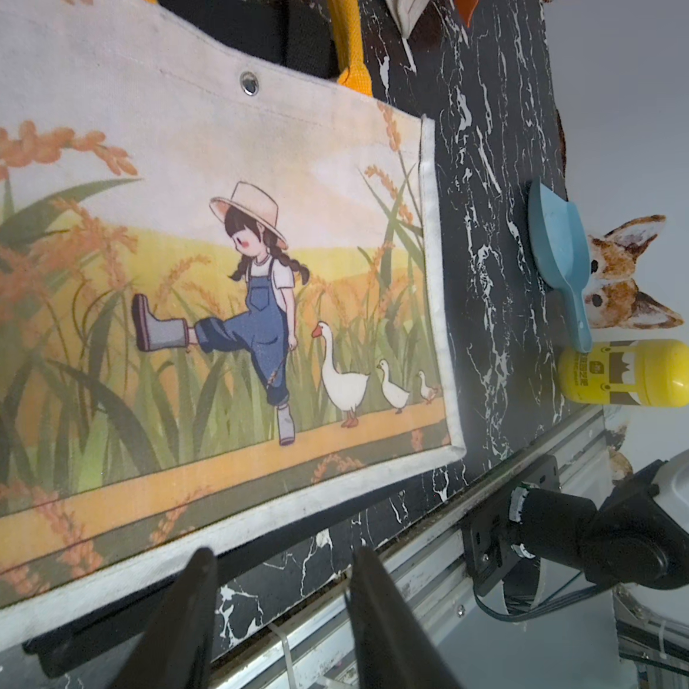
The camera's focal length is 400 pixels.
Depth-wise, along the approach, the cloth at (253,332) lies in front of the fingers by 137 mm.
You point straight at the canvas bag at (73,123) after moving 90 mm to the left and 91 mm up.
The lateral shift required before the jaws line up with the cloth at (253,332) is 18 mm to the left.
Measured from the camera, the canvas bag is 167 mm away.
